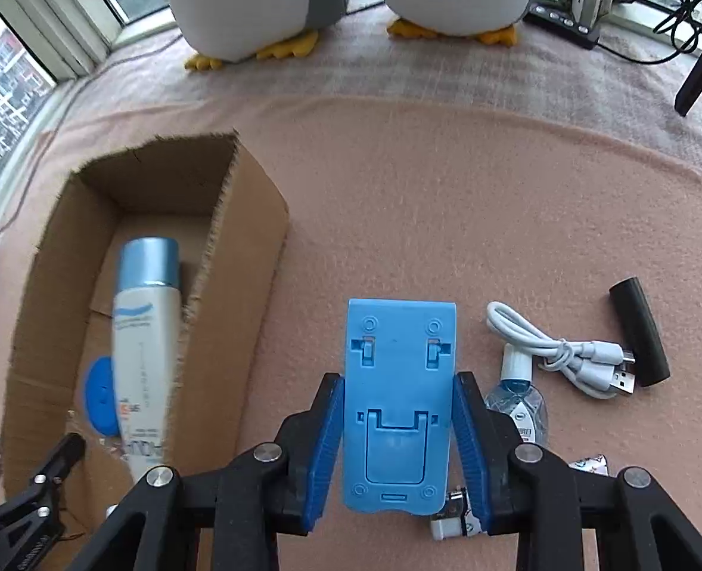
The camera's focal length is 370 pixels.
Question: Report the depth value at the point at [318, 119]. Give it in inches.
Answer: Roughly 9.1 in.

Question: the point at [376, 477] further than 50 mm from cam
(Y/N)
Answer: Y.

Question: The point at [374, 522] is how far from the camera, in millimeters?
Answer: Depth: 144 mm.

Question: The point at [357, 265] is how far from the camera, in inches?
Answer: Looks like 7.4 in.

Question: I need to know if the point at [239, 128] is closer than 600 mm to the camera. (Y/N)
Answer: Y.

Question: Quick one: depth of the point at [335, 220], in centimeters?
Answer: Somewhere near 20.0 cm.

